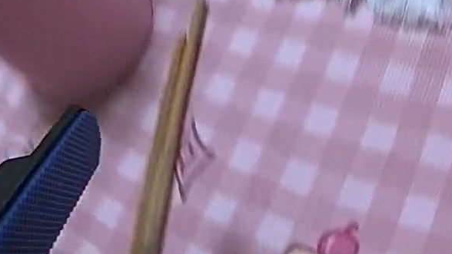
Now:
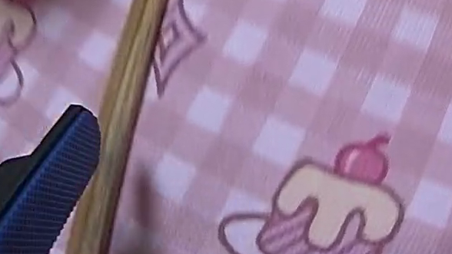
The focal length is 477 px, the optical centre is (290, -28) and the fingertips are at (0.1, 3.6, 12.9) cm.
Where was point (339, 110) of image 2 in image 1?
[320, 205]
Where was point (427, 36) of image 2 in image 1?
[389, 140]
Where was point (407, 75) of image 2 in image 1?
[373, 174]
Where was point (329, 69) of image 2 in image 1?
[311, 173]
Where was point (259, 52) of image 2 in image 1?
[256, 163]
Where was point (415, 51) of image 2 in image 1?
[379, 154]
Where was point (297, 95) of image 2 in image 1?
[287, 195]
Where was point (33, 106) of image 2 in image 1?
[85, 210]
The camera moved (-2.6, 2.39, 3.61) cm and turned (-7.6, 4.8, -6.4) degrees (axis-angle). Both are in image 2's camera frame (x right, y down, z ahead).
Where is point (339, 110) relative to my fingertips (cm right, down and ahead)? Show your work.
Match in image 1: (320, 205)
Lens distortion: large, but it has little effect on this depth
With the camera's turn undone = (320, 205) rotated by (7.6, -4.8, 6.4) degrees = (258, 131)
Shift in x = 258 - 339 = -81 px
Pixels from centre = 258 - 290 = -32 px
Depth = (focal length · move right - pixels from centre · move ahead) / shift = (477 · (-2.6) - (-32) · 3.61) / (-81) = (-1240.2 - (-115.52)) / (-81) = -1124.68 / (-81) = 13.9 cm
Right of the camera = (x - centre x) · depth / focal length = (339 - 290) · 13.9 / 477 = 1.4 cm
Down from the camera = (y - centre y) · depth / focal length = (110 - (-28)) · 13.9 / 477 = 4.0 cm
Offset = (right, down, depth) - fingertips = (1.4, 4.0, 13.9) - (0.1, 3.6, 12.9) = (1.3, 0.4, 1.0) cm
Would the fingertips close on that exact spot? maybe
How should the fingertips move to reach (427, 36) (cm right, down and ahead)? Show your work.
Match in image 1: (389, 140)
Lens distortion: large, but it has little effect on this depth
With the camera's turn undone = (389, 140) rotated by (7.6, -4.8, 6.4) degrees = (330, 77)
Shift in x = 330 - 427 = -97 px
Pixels from centre = 330 - 290 = 40 px
Depth = (focal length · move right - pixels from centre · move ahead) / shift = (477 · (-2.6) - 40 · 3.61) / (-97) = (-1240.2 - 144.4) / (-97) = -1384.6 / (-97) = 14.3 cm
Right of the camera ≈ 4.2 cm
Down from the camera ≈ 2.0 cm
Offset = (right, down, depth) - fingertips = (4.2, 2.0, 14.3) - (0.1, 3.6, 12.9) = (4.1, -1.6, 1.4) cm
Would the fingertips close on that exact spot? no
